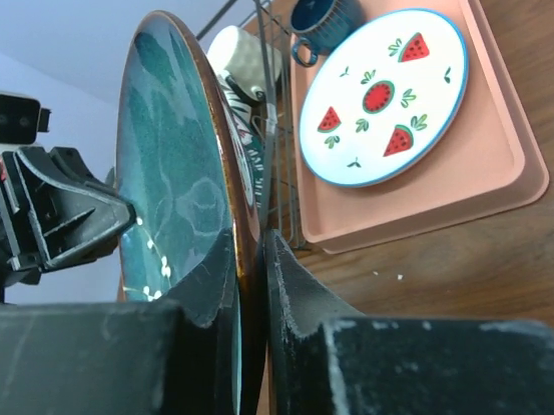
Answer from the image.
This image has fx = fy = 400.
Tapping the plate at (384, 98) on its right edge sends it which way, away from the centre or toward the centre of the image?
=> Toward the centre
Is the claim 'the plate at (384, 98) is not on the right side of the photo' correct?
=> No
